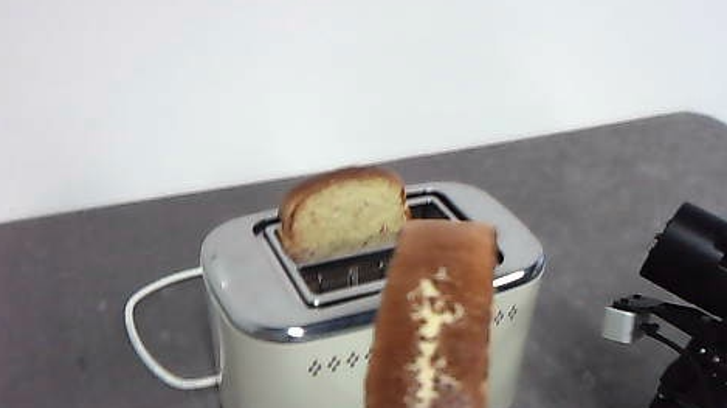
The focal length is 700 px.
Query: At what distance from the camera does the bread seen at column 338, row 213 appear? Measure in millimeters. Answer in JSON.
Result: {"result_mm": 528}
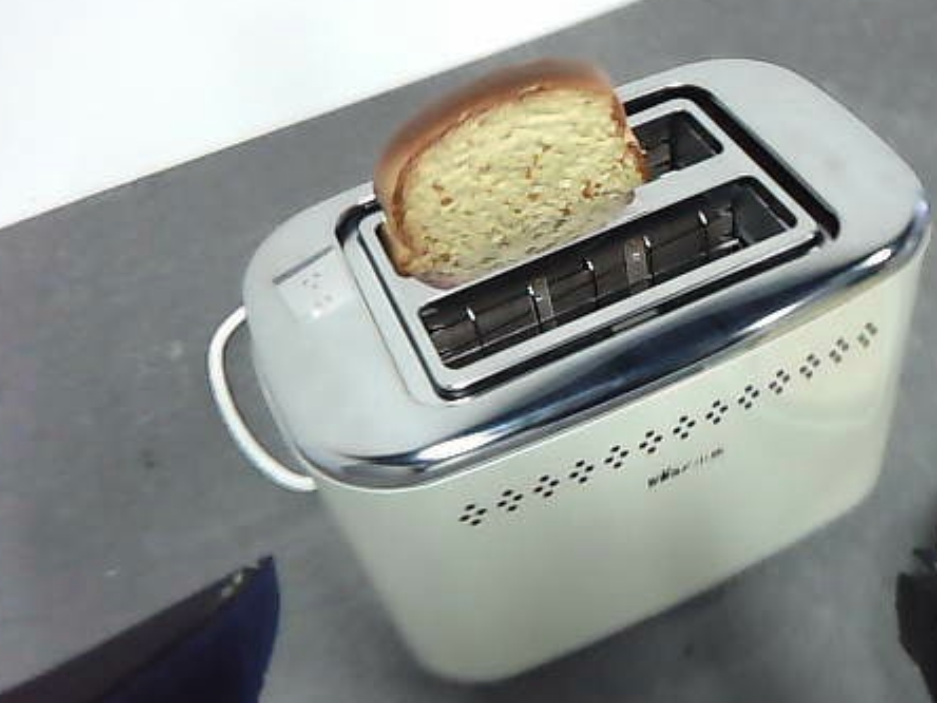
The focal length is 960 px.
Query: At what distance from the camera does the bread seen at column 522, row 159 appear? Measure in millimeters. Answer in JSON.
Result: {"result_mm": 363}
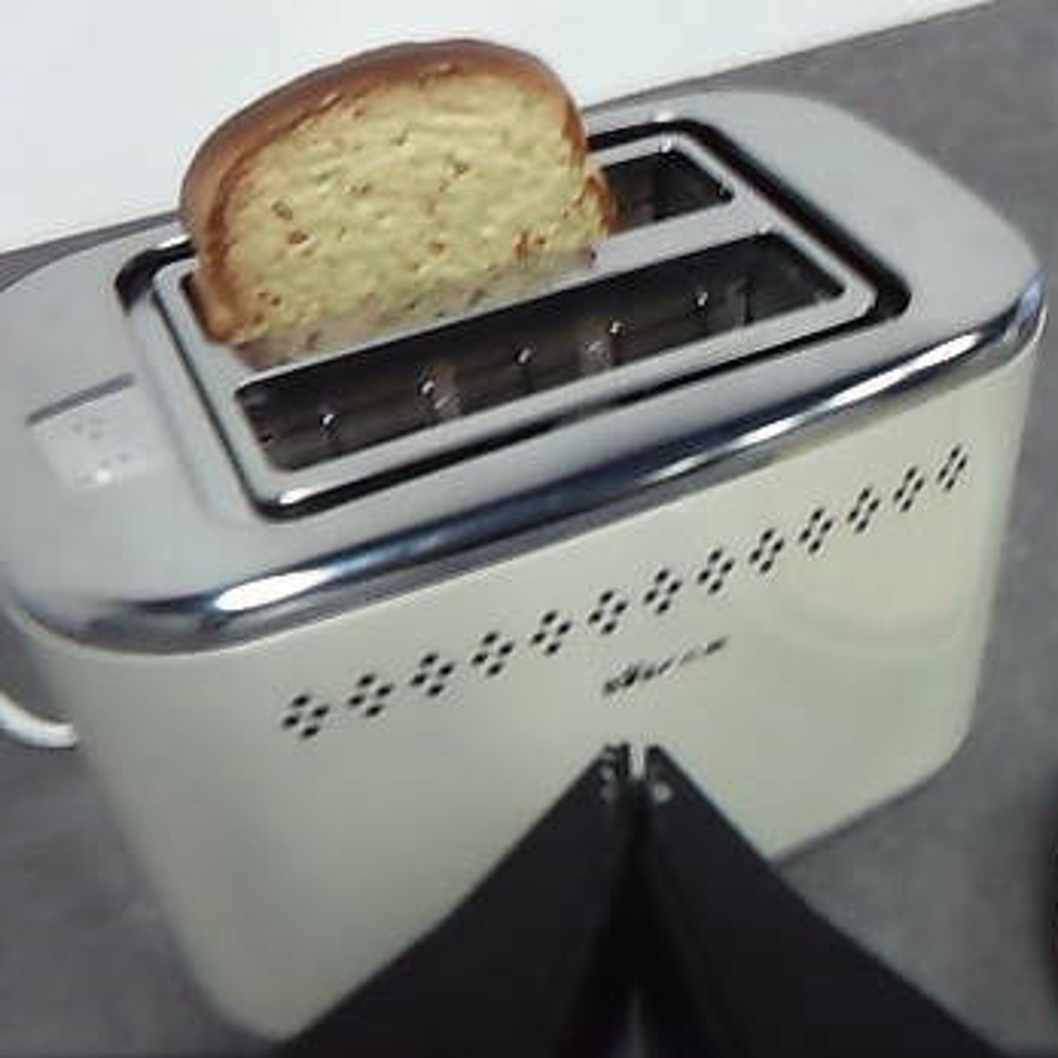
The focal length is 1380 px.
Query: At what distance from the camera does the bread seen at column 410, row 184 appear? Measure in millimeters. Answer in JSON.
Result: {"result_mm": 335}
